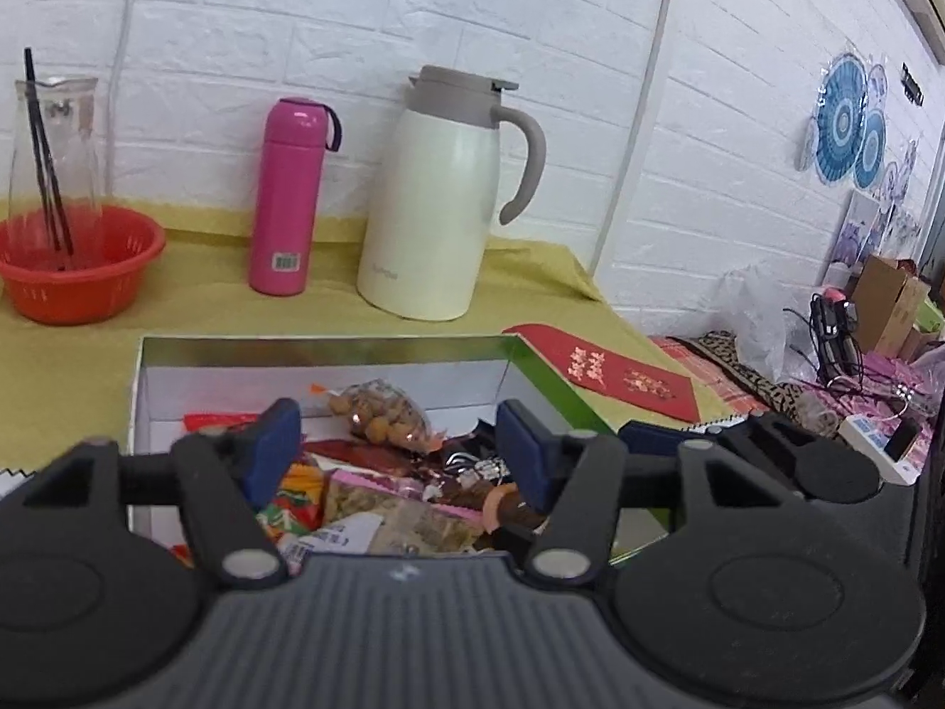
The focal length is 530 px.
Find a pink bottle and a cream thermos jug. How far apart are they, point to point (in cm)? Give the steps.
Pink bottle: pixel (289, 196), depth ≈ 51.1 cm
Cream thermos jug: pixel (442, 207), depth ≈ 52.6 cm
Gap across the image ≈ 15.2 cm
Depth gap = 52.6 - 51.1 = 1.5 cm
Distance = √(gap across the image² + depth gap²) = √(15.2² + 1.5²) = 15.3 cm
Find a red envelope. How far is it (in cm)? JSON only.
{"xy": [605, 370], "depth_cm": 53.1}
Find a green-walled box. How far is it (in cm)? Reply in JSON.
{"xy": [541, 374], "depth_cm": 38.3}
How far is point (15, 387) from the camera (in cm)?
30.7
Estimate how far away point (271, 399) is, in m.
0.35
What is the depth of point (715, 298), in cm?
93.9
